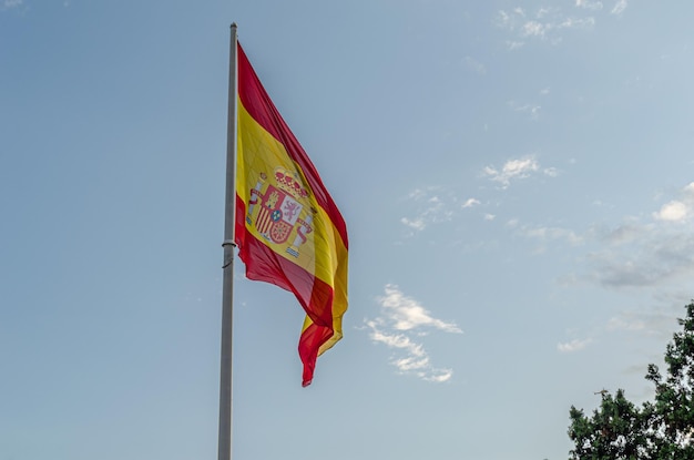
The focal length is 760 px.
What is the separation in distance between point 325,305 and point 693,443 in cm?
2338

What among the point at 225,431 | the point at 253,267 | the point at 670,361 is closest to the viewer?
the point at 225,431

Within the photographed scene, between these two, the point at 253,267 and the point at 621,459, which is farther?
the point at 621,459

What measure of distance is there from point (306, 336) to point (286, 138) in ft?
10.5

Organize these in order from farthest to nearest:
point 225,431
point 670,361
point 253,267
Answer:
1. point 670,361
2. point 253,267
3. point 225,431

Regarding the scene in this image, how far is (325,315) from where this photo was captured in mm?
11516

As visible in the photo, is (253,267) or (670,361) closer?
(253,267)

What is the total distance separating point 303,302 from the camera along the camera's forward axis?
11500 millimetres

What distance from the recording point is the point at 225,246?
1070cm

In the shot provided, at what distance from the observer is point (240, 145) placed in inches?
469

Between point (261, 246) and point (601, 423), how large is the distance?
1060 inches

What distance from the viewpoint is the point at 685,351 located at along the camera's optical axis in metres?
30.4

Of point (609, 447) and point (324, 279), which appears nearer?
point (324, 279)

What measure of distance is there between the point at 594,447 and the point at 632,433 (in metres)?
1.70

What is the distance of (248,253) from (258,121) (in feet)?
7.19

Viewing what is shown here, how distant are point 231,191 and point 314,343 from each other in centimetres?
281

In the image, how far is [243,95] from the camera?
1227 centimetres

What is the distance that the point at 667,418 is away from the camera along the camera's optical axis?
3055 cm

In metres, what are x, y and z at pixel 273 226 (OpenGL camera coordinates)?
(-1.13, 0.05, -11.59)

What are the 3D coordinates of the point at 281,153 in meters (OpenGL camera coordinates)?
(-1.05, 1.22, -12.05)

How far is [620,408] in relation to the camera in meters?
33.6

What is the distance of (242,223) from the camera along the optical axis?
1155 cm

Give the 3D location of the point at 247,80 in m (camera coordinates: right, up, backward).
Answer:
(-1.63, 2.46, -12.41)
